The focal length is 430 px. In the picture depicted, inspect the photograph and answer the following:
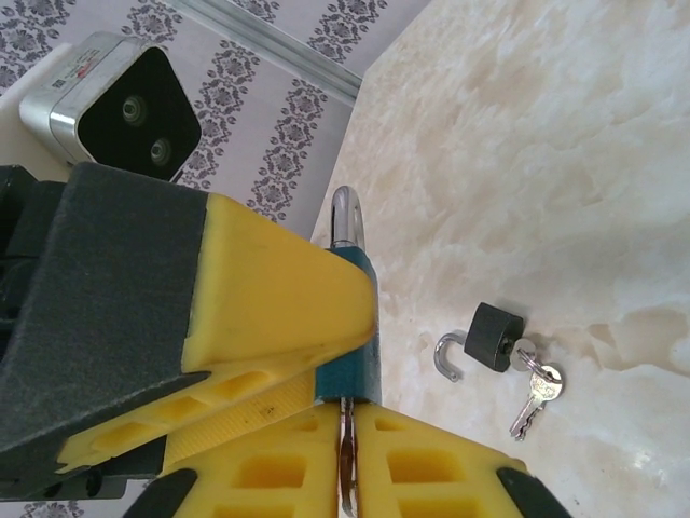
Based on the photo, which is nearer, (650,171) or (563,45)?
(650,171)

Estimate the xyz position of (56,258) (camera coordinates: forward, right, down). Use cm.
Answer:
(7.7, -5.3, -0.1)

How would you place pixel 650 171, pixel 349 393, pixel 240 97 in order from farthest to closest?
pixel 240 97, pixel 650 171, pixel 349 393

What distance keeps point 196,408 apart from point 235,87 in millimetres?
730

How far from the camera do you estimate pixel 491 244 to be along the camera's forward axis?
0.907 ft

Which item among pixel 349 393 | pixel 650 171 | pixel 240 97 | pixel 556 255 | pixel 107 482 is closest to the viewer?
pixel 349 393

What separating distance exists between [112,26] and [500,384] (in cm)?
74.2

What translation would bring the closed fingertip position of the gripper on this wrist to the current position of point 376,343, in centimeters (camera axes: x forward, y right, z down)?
(0.3, 0.7, -1.7)

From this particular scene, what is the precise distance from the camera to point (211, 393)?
78 millimetres

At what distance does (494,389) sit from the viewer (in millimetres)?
231

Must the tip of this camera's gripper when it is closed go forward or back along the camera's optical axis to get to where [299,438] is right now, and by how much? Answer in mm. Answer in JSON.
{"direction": "back", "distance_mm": 20}

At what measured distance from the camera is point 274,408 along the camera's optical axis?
0.114 m

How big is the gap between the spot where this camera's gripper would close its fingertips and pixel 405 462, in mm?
25

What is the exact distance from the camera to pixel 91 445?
0.244 ft

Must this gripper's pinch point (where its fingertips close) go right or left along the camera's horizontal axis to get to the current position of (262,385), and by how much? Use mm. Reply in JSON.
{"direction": "left", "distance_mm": 17}

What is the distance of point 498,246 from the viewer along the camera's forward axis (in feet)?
0.883

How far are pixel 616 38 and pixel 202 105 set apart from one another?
61.0cm

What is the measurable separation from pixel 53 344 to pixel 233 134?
0.694 meters

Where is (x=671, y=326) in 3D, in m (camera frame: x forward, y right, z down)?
(0.163, 0.127, 0.024)

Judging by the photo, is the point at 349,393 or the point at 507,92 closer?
the point at 349,393

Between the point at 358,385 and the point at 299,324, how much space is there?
19 mm

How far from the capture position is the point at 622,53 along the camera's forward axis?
233 mm

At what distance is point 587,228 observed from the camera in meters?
0.214

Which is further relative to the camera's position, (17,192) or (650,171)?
(650,171)

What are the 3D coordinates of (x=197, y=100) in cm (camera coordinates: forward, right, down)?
(68.8, -24.1, -26.5)

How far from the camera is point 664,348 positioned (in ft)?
0.534

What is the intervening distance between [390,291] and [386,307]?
0.046ft
